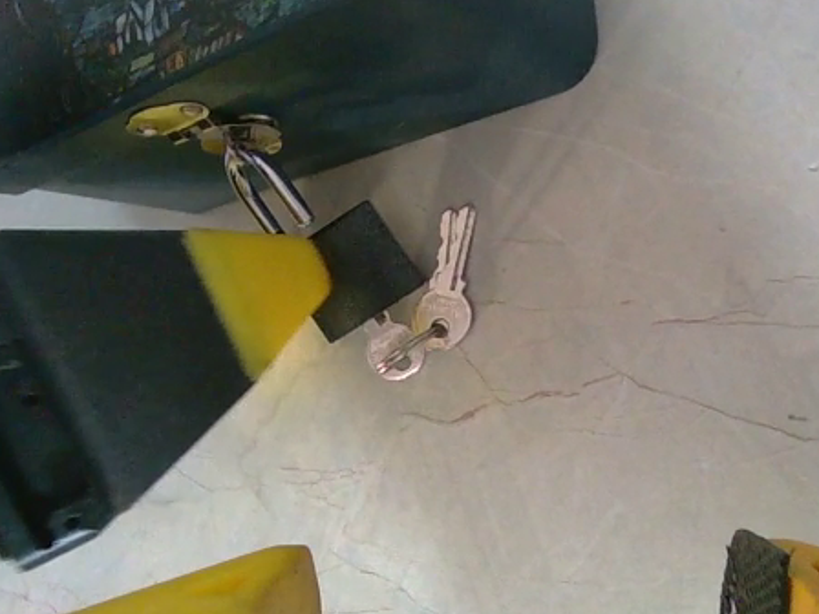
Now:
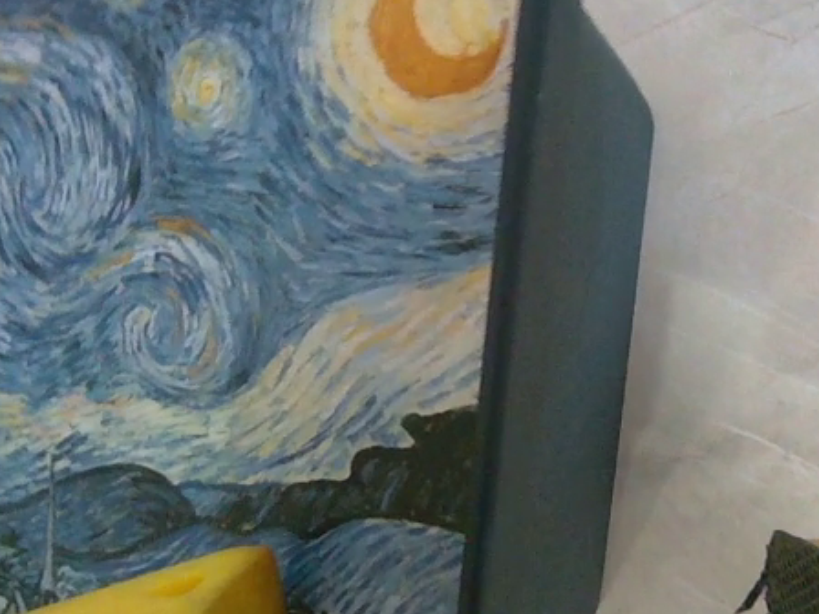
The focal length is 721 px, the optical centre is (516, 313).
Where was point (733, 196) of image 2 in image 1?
out of view
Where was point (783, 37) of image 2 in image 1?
out of view
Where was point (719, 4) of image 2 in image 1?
out of view
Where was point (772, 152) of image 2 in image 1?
out of view
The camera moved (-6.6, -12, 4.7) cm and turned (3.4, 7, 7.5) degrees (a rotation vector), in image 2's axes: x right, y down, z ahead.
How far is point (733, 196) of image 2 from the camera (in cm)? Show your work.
Same point in image 1: out of view, so can't triangulate
Depth by eye: about 14.6 cm
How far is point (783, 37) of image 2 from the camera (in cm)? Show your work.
Same point in image 1: out of view, so can't triangulate
Depth by eye: about 14.3 cm
